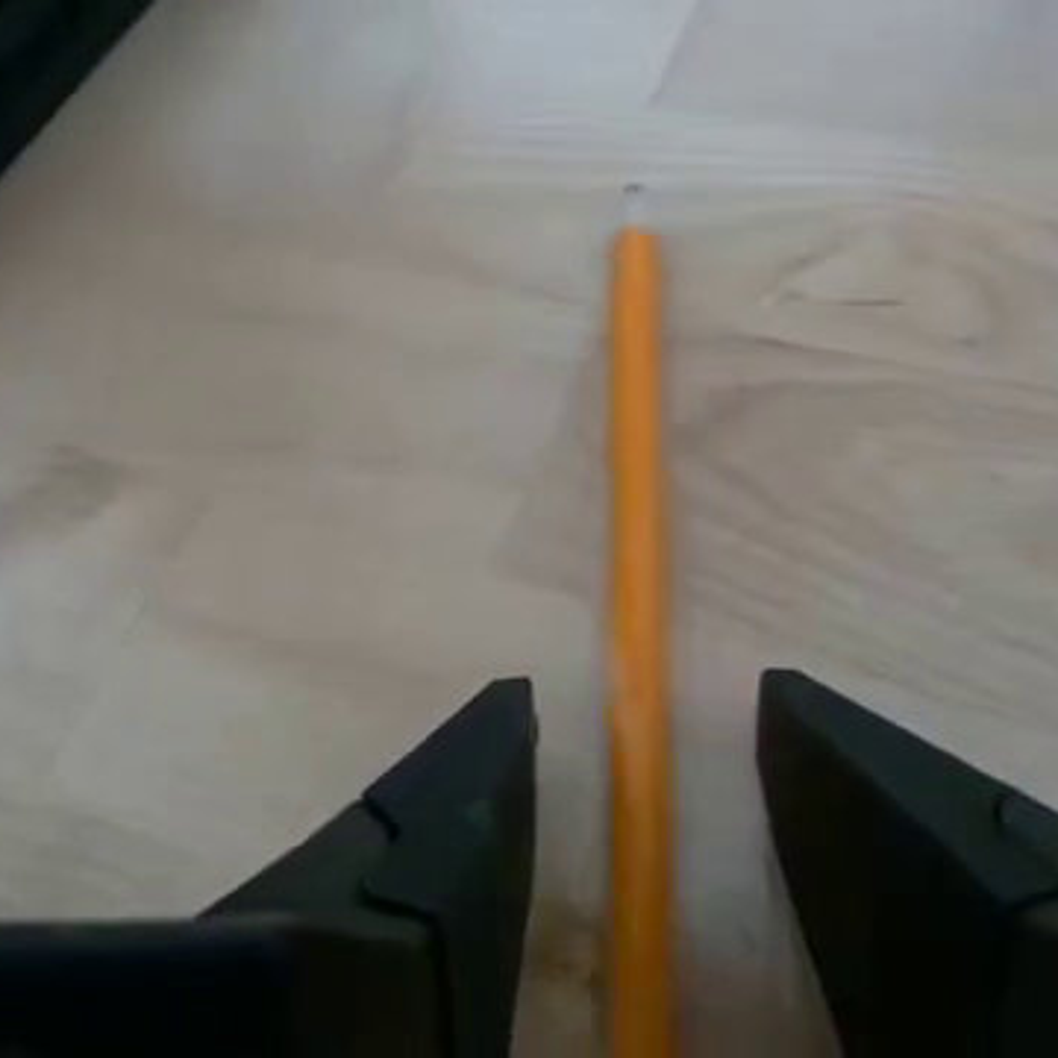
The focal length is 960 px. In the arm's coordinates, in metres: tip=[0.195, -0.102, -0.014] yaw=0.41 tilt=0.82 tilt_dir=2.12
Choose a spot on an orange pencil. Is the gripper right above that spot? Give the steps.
Orange pencil: pixel (630, 559)
Where the gripper would land: (639, 706)
Offset right in the picture: about -0.001 m
Offset up in the picture: about 0.019 m
Picture right, in the arm's axes = (cos(yaw), sin(yaw)) = (cos(0.41), sin(0.41)) = (0.917, 0.399)
Picture up, in the arm's axes = (-sin(yaw), cos(yaw)) = (-0.399, 0.917)
Move = offset right * picture right + offset up * picture up = -0.001 * (0.917, 0.399) + 0.019 * (-0.399, 0.917) = (-0.008, 0.017) m
Target = tip + move = (0.195, -0.102) + (-0.008, 0.017) = (0.187, -0.085) m
Length of the move = sqrt((-0.008)^2 + 0.017^2) = 0.019 m
Lined up (within 0.02 m)? 0.019 < 0.02, so yes
